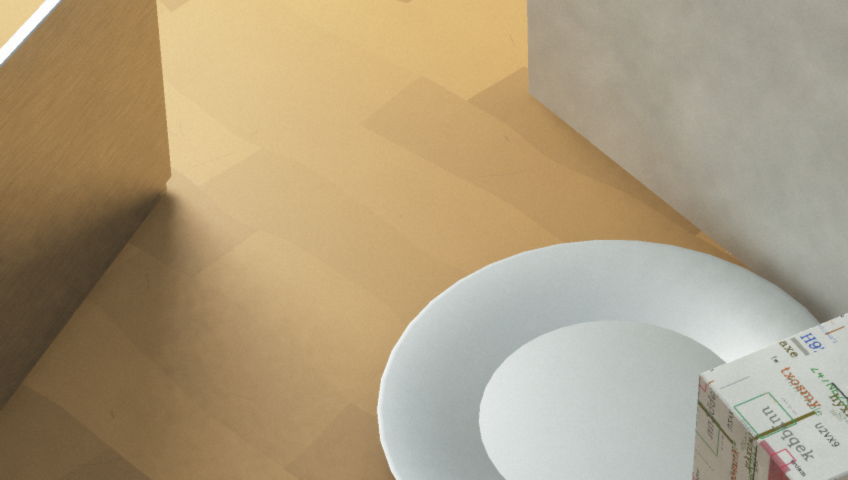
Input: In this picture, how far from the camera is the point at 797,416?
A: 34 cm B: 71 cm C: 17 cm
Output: B: 71 cm
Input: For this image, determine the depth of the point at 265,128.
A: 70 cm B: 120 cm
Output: B: 120 cm
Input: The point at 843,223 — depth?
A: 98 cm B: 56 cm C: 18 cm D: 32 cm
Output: A: 98 cm
